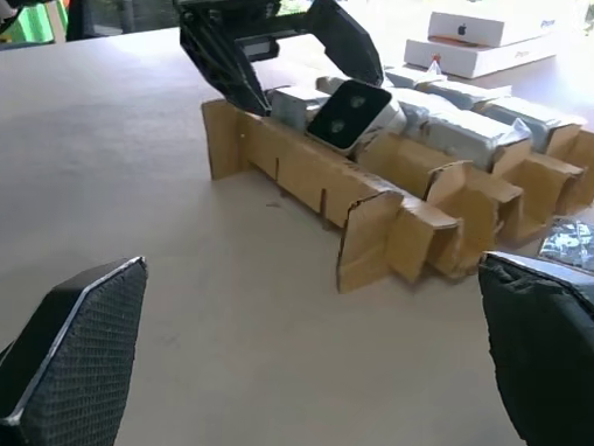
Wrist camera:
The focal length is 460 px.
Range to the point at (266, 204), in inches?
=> 11.1 inches
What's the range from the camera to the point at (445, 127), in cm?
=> 26.0 centimetres
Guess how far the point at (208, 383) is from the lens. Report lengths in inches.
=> 6.6 inches
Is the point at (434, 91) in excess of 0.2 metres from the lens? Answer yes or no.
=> yes
